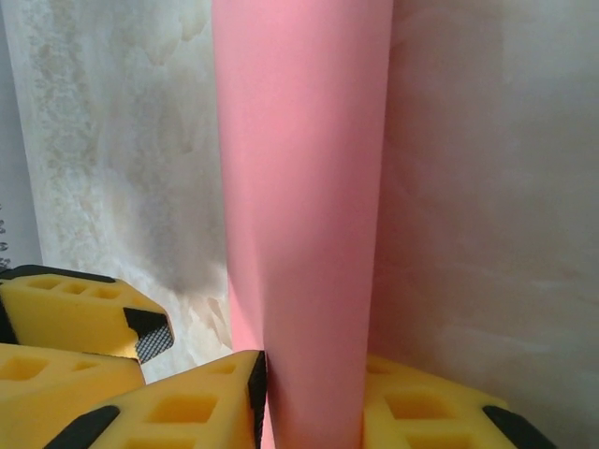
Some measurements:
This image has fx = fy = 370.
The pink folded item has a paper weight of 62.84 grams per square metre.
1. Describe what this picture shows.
A close view shows a long pink piece that looks like folded paper between yellow and black gripper fingers, above a pale marbled surface.
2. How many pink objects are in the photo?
There is one pink object.
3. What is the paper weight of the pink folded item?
Its paper weight is 62.84 grams per square metre.
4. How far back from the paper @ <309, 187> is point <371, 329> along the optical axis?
3.5cm
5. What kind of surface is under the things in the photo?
It is a pale surface with a marble-like pattern.
